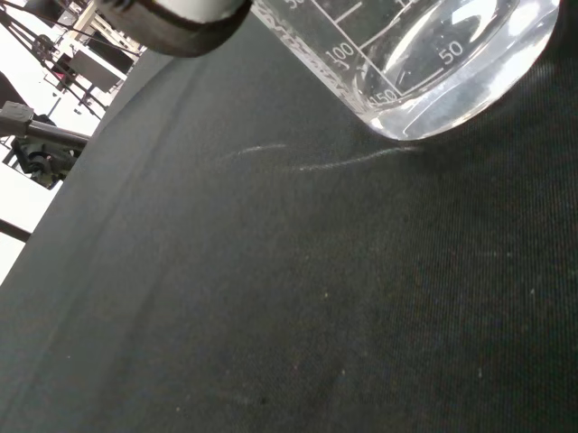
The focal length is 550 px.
Prompt: When you look at this photo, can you tell me which of the two, the spot at pixel (256, 128) or the spot at pixel (555, 372), is positioned farther away from the camera that took it?
Response: spot at pixel (256, 128)

Prompt: Is distance camera to the spot at pixel (396, 298) smaller than 7 cm? True or false?
Response: false

Prompt: Estimate how far from the lens the spot at pixel (502, 287) is. Answer in centimetres.
Response: 11.1

Prompt: Along the viewing direction, how far away is the spot at pixel (383, 374)? Answer in centimetres.
Response: 12.1

Prompt: distance from camera to the spot at pixel (478, 401)? Answer in centimetres.
Response: 10.1

Prompt: Roughly how far is the spot at pixel (478, 401) from the spot at pixel (396, 298) in the actual scene? Answer in centimetres.
Response: 3.4

